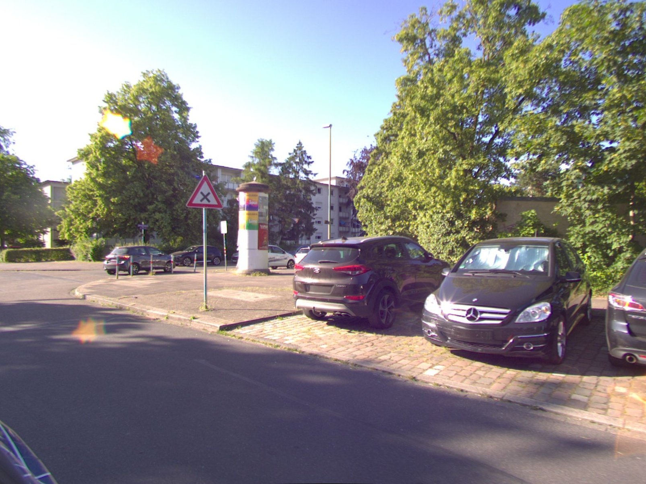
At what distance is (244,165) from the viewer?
4613cm

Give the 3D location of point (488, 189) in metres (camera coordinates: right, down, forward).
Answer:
(5.14, -1.58, 12.42)

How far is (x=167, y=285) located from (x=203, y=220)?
2474 centimetres

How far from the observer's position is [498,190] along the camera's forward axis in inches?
470

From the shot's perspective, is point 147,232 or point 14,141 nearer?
point 147,232

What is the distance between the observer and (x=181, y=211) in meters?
35.3

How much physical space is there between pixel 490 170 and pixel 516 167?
1.96 metres

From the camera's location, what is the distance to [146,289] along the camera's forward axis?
514 inches

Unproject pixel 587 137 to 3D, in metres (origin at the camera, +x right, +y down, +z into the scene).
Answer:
(6.00, -2.31, 9.03)

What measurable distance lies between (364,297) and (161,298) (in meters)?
6.63

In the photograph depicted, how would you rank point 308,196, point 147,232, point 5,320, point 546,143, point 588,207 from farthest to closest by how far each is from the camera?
point 308,196 > point 147,232 > point 588,207 > point 546,143 > point 5,320

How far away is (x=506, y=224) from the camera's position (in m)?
12.2

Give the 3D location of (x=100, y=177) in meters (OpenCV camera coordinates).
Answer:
(-19.00, -5.39, 34.69)

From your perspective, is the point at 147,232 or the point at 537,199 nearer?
the point at 537,199

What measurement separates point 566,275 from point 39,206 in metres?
54.0

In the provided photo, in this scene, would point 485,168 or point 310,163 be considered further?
point 310,163

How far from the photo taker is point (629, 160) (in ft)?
27.1

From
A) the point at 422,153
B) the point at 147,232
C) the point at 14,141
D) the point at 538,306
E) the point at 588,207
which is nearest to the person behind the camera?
the point at 538,306

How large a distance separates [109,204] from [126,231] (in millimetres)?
2553

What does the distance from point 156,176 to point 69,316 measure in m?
29.4

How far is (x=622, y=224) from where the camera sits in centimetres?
1171

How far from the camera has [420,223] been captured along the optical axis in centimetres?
1376

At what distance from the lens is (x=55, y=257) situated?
35647 mm
